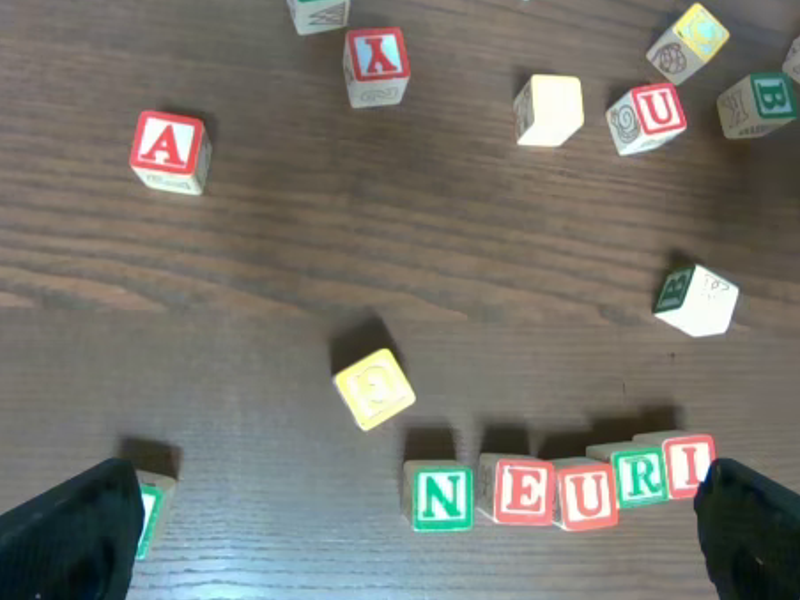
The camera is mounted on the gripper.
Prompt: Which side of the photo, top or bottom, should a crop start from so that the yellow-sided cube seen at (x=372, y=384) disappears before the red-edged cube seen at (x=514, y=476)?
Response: top

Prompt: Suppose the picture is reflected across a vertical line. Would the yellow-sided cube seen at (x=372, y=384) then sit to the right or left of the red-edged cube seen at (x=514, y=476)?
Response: right

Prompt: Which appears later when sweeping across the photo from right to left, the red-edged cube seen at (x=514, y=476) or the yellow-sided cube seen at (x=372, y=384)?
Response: the yellow-sided cube

